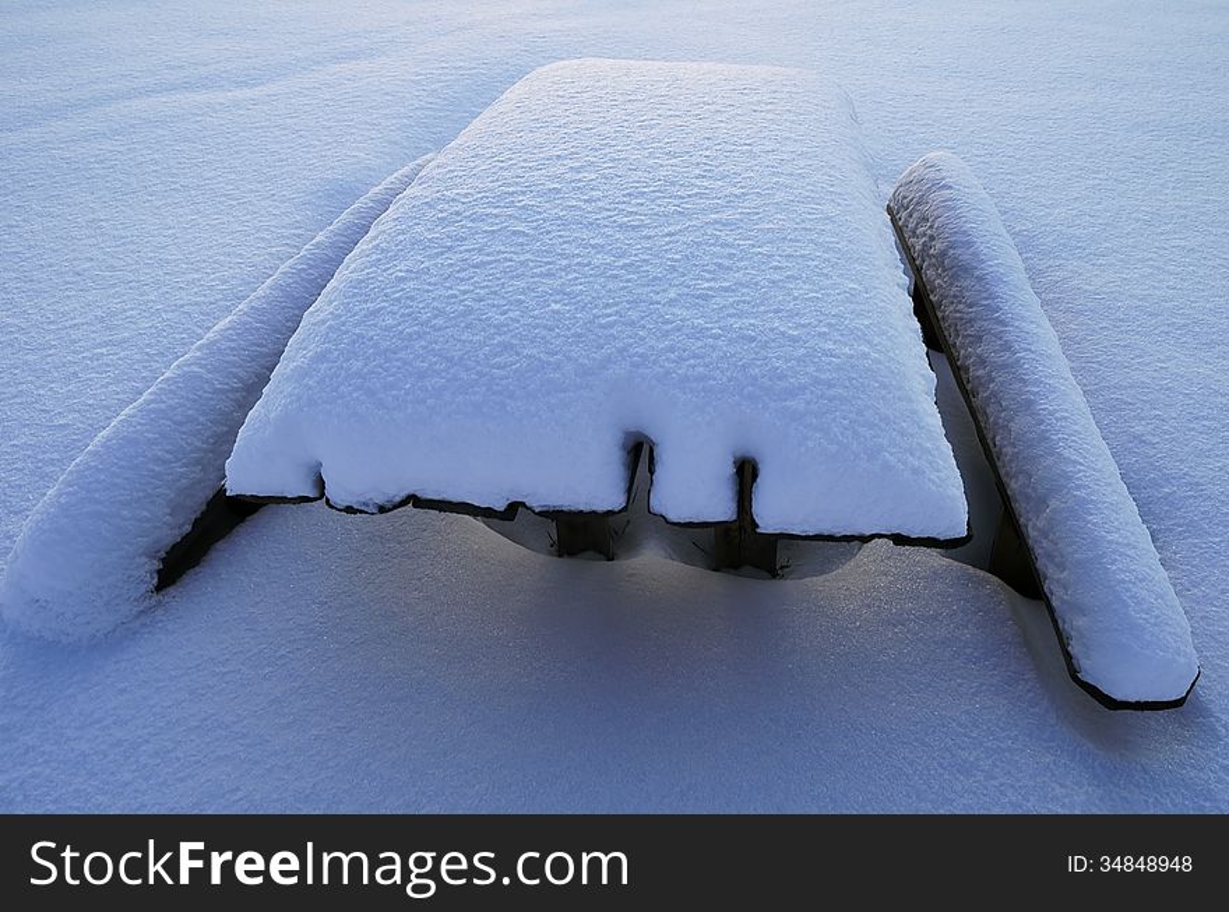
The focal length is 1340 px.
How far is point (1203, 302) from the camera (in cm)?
289.2
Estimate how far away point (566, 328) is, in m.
1.85
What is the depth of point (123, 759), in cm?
187.6
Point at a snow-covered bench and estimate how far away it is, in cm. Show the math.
Position in the image: (1041, 450)
Edges: (919, 161), (1154, 705)
Apparent size = sqrt((1154 - 919)^2 + (705 - 161)^2) = 593 px
Real size: about 90.6 cm
Distance = focal length * real size / apparent size = 1340 * 90.6 / 593 = 204.7 cm
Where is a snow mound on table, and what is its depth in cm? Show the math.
Position in the image: (624, 317)
Edges: (289, 351), (904, 295)
Apparent size = sqrt((904 - 289)^2 + (351 - 295)^2) = 618 px
Real size: about 86.1 cm
Distance = focal length * real size / apparent size = 1340 * 86.1 / 618 = 186.7 cm
